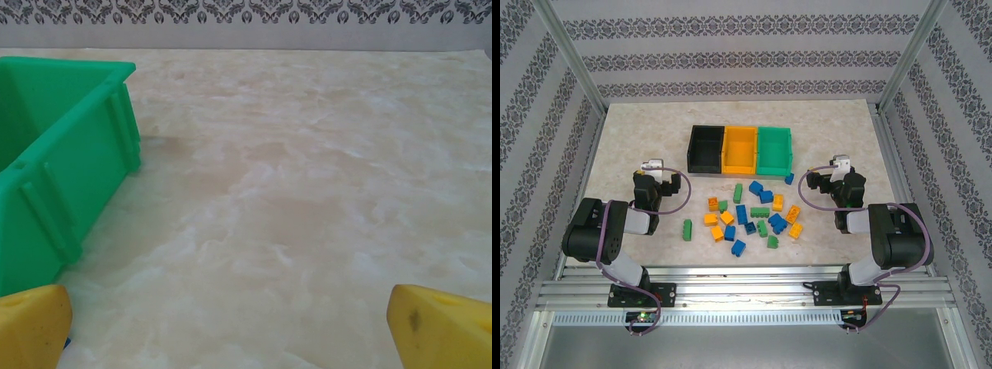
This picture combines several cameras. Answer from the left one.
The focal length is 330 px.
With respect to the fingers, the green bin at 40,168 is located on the left.
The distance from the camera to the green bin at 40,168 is 15.8 centimetres.
